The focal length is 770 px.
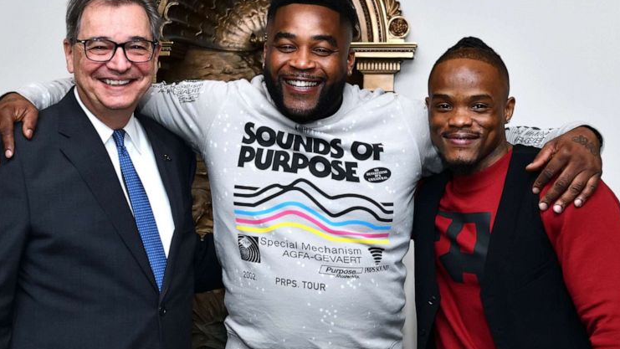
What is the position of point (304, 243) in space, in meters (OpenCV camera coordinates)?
(-0.01, 0.15, 1.73)

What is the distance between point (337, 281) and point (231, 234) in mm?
273

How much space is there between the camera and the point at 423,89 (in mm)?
2726

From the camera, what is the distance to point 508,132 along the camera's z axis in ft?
6.53

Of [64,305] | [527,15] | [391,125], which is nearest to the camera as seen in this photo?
[64,305]

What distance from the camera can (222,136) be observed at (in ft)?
6.08

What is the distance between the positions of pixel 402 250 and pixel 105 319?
70cm

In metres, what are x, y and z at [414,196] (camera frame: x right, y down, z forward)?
(0.26, 0.05, 1.91)

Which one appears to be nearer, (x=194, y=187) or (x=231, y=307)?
(x=231, y=307)

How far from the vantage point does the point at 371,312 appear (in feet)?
5.80

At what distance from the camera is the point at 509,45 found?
2.71m

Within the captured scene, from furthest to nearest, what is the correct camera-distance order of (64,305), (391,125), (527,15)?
(527,15), (391,125), (64,305)

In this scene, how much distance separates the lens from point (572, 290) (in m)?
1.58

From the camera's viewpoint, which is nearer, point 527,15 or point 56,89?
point 56,89

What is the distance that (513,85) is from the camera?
8.91 ft

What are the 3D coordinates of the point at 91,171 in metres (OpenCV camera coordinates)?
(-0.46, -0.01, 1.60)

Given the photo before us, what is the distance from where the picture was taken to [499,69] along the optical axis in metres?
1.76

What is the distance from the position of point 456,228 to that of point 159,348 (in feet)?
2.32

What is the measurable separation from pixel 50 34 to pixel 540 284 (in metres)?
2.20

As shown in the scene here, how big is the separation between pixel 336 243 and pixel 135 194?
1.51 ft

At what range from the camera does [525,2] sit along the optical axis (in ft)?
8.89

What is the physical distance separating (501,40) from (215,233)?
1.37 meters

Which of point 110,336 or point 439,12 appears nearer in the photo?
point 110,336
